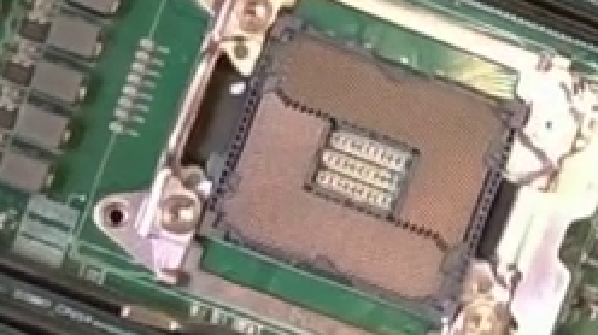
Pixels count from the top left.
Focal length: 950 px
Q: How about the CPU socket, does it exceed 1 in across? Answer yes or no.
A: yes
